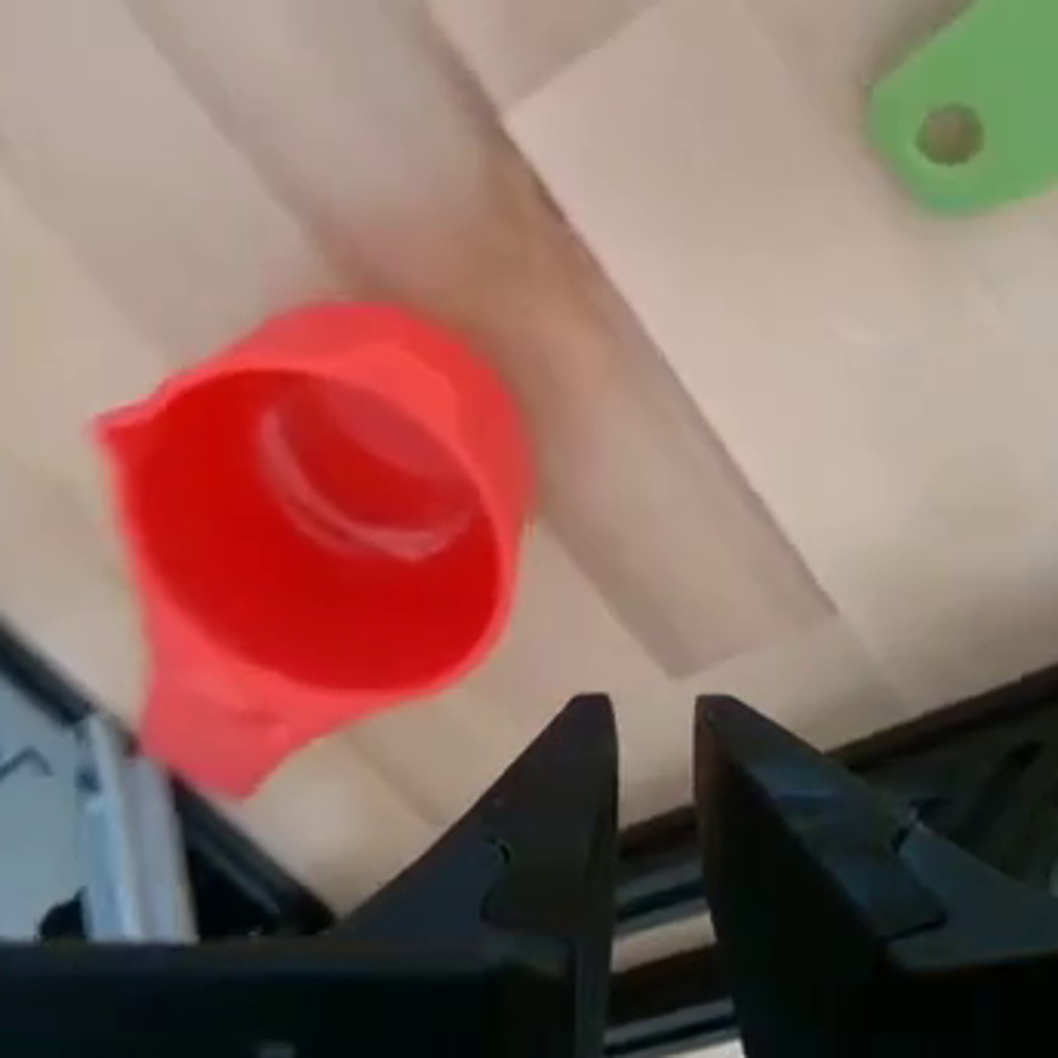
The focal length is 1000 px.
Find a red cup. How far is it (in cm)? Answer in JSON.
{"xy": [321, 456], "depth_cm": 21.6}
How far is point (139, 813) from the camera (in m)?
0.283
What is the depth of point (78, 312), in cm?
21.1
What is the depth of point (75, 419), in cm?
22.7
